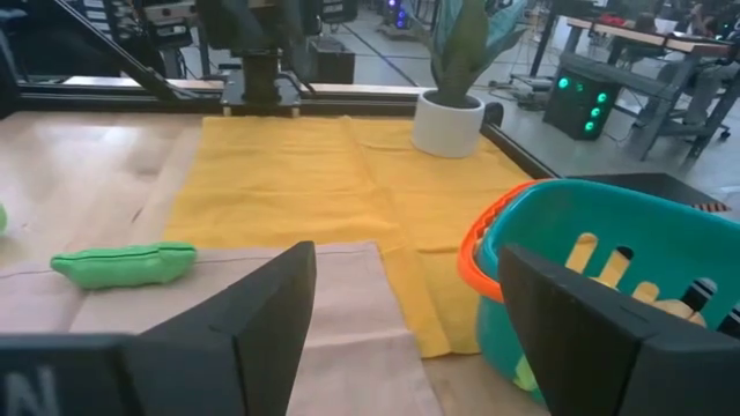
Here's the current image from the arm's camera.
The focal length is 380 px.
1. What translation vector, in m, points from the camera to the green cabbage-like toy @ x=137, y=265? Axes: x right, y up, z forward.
(-0.171, -0.044, 0.276)
